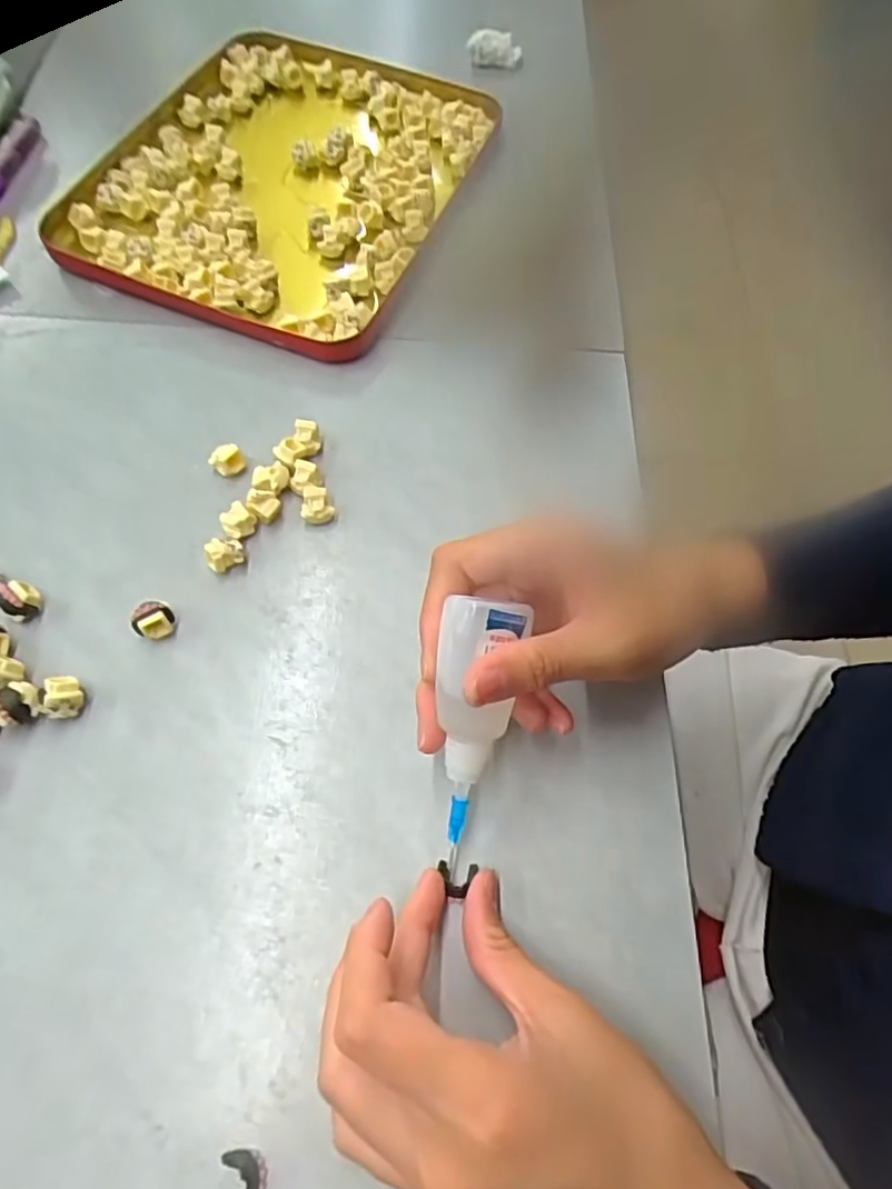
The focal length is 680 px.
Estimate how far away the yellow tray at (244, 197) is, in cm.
42.8
